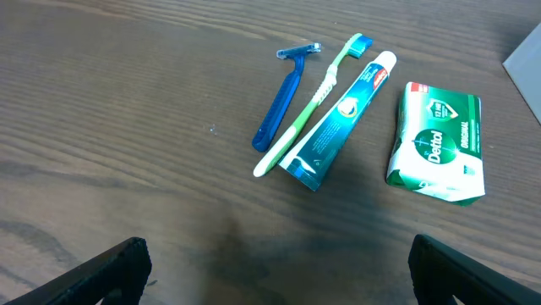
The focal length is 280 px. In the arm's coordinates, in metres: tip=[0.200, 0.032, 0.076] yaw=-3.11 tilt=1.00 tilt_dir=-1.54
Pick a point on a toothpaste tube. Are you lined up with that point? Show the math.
Toothpaste tube: at (307, 161)
Going straight down, the gripper lands at: (270, 281)
Gap right in the image ≈ 0.026 m
Gap up in the image ≈ 0.077 m
Image right, in the arm's axes = (cos(yaw), sin(yaw)) = (cos(-3.11), sin(-3.11)) = (-1.000, -0.032)
Image up, in the arm's axes = (-sin(yaw), cos(yaw)) = (0.032, -1.000)
Move = gap right * image right + gap up * image up = 0.026 * (-1.000, -0.032) + 0.077 * (0.032, -1.000) = (-0.024, -0.078) m
Goal = tip + move = (0.200, 0.032) + (-0.024, -0.078) = (0.176, -0.046) m
Length of the move = sqrt((-0.024)^2 + (-0.078)^2) = 0.082 m
Lined up (within 0.02 m)? 0.082 >= 0.02, so no
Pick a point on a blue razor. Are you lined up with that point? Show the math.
Blue razor: at (296, 53)
Going straight down, the gripper lands at: (270, 281)
Gap right in the image ≈ 0.024 m
Gap up in the image ≈ 0.202 m
Image right, in the arm's axes = (cos(yaw), sin(yaw)) = (cos(-3.11), sin(-3.11)) = (-1.000, -0.032)
Image up, in the arm's axes = (-sin(yaw), cos(yaw)) = (0.032, -1.000)
Move = gap right * image right + gap up * image up = 0.024 * (-1.000, -0.032) + 0.202 * (0.032, -1.000) = (-0.018, -0.203) m
Goal = tip + move = (0.200, 0.032) + (-0.018, -0.203) = (0.182, -0.171) m
Length of the move = sqrt((-0.018)^2 + (-0.203)^2) = 0.204 m
Lined up (within 0.02 m)? 0.204 >= 0.02, so no
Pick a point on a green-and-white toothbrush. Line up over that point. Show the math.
Green-and-white toothbrush: at (359, 41)
Going straight down, the gripper lands at: (270, 281)
Gap right in the image ≈ 0.086 m
Gap up in the image ≈ 0.212 m
Image right, in the arm's axes = (cos(yaw), sin(yaw)) = (cos(-3.11), sin(-3.11)) = (-1.000, -0.032)
Image up, in the arm's axes = (-sin(yaw), cos(yaw)) = (0.032, -1.000)
Move = gap right * image right + gap up * image up = 0.086 * (-1.000, -0.032) + 0.212 * (0.032, -1.000) = (-0.079, -0.215) m
Goal = tip + move = (0.200, 0.032) + (-0.079, -0.215) = (0.121, -0.183) m
Length of the move = sqrt((-0.079)^2 + (-0.215)^2) = 0.229 m
Lined up already (within 0.02 m)? 0.229 >= 0.02, so no
